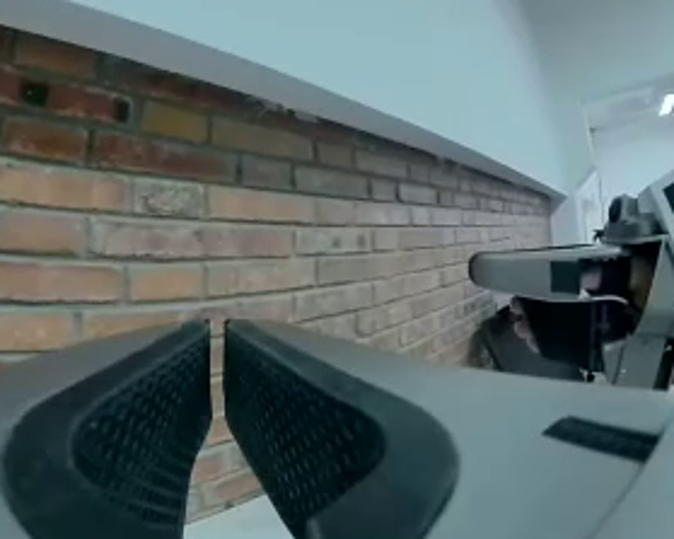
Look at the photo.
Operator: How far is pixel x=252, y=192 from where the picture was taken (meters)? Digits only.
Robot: 0.567
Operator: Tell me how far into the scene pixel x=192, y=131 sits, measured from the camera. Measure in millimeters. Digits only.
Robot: 469
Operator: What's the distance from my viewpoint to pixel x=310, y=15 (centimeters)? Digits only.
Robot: 46.4
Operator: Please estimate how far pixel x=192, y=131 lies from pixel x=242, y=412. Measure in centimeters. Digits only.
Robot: 46.6
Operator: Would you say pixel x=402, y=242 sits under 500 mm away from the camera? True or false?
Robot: False.
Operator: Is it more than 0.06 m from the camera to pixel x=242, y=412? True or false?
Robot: True.
